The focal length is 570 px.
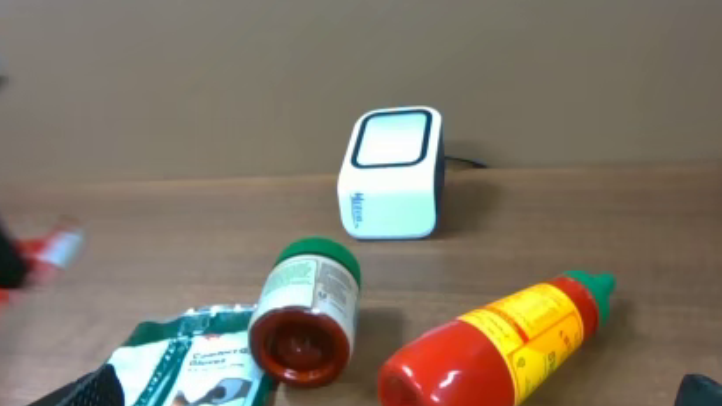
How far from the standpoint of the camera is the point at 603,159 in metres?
0.582

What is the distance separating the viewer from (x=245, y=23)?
2.082 feet

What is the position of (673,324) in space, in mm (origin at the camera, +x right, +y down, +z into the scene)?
(202, 78, 356)

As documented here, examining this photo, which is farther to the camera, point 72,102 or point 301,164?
point 72,102

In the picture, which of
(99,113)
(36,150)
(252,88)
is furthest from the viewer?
(36,150)

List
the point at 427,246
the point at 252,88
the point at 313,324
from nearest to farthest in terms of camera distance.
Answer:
the point at 313,324 < the point at 427,246 < the point at 252,88

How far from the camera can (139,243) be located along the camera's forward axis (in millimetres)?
614

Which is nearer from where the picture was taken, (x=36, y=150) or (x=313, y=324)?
(x=313, y=324)

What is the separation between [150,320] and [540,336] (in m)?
0.320

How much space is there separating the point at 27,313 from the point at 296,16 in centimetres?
38.5

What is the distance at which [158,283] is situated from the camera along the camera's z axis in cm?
53.0

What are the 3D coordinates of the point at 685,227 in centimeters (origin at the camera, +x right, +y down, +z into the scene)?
(26.7, 2.0, 45.1)

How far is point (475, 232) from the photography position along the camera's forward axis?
1.657 feet

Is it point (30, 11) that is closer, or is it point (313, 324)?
point (313, 324)

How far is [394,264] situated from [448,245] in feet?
0.169

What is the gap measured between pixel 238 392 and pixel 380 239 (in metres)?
0.211

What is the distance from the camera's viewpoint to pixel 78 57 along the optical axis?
2.383ft

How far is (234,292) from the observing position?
492 millimetres

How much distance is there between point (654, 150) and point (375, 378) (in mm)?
386

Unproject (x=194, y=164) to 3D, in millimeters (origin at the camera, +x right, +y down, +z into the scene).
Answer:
(-215, -50, 753)

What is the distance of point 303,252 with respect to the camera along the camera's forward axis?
394 mm

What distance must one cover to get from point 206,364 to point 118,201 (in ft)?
1.391

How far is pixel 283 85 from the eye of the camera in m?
0.656
